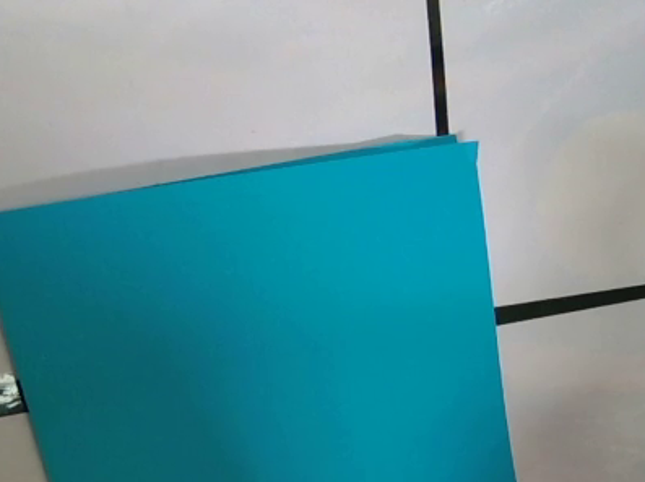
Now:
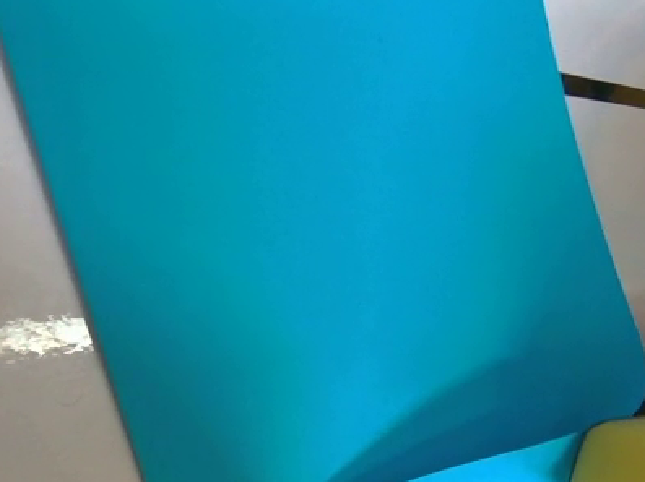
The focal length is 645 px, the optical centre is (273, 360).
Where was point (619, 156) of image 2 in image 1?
[556, 360]
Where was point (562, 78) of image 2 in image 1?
[500, 311]
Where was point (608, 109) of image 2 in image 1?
[542, 323]
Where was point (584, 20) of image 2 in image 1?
[514, 255]
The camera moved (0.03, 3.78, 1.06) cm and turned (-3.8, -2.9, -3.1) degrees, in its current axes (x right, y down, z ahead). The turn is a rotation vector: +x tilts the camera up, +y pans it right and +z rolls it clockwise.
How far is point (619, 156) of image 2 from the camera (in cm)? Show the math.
In image 1: (556, 360)
Lens distortion: small
With the camera's turn undone = (556, 360) rotated by (3.8, 2.9, 3.1) degrees = (597, 333)
Disparity in y = 333 - 156 = 177 px
Pixels from centre = 333 - 360 = -27 px
Depth = (focal length × move down - pixels from centre × move ahead) / disparity = (645 × 3.78 - (-27) × 1.06) / 177 = (2438.1 - (-28.62)) / 177 = 2466.72 / 177 = 13.9 cm
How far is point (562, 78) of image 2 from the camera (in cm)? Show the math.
In image 1: (500, 311)
Lens distortion: small
With the camera's turn undone = (500, 311) rotated by (3.8, 2.9, 3.1) degrees = (543, 280)
Disparity in y = 280 - 78 = 202 px
Pixels from centre = 280 - 360 = -80 px
Depth = (focal length × move down - pixels from centre × move ahead) / disparity = (645 × 3.78 - (-80) × 1.06) / 202 = (2438.1 - (-84.8)) / 202 = 2522.9 / 202 = 12.5 cm
